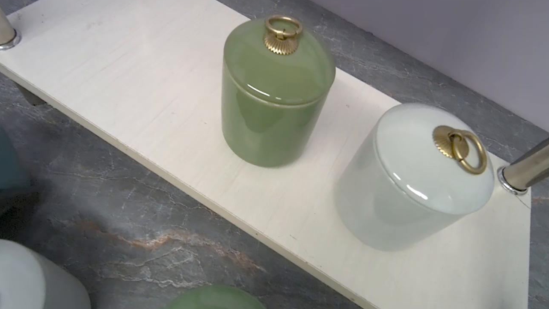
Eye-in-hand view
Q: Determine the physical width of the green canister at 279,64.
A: About 6.8 centimetres.
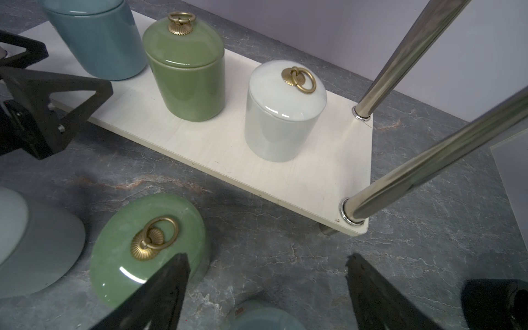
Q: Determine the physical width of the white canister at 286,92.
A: About 6.6 centimetres.
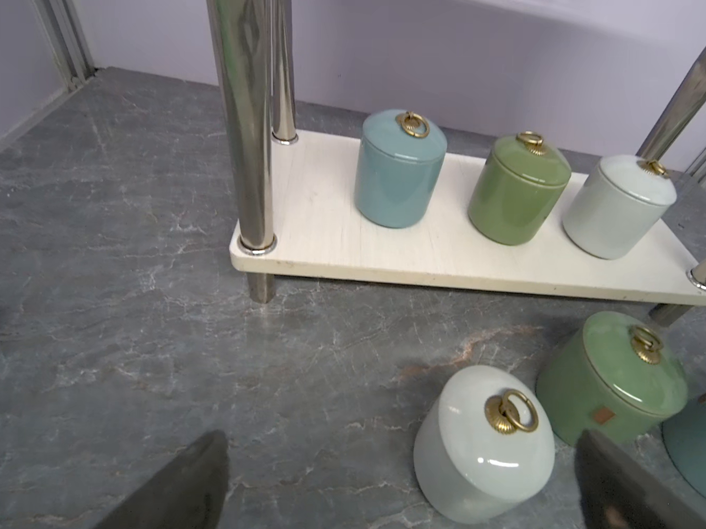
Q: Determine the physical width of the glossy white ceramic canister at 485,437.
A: About 9.5 centimetres.
